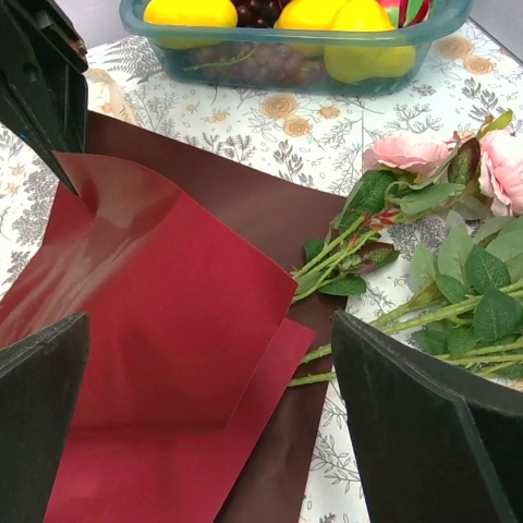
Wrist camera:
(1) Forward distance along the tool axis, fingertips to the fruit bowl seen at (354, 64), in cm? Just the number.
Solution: 34.0
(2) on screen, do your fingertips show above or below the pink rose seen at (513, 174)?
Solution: below
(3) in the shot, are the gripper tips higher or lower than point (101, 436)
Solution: higher
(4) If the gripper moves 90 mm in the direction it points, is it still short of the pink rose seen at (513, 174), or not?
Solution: yes
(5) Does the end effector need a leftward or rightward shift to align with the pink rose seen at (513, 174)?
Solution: right
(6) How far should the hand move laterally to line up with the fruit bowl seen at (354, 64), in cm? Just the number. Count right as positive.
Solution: 13.9
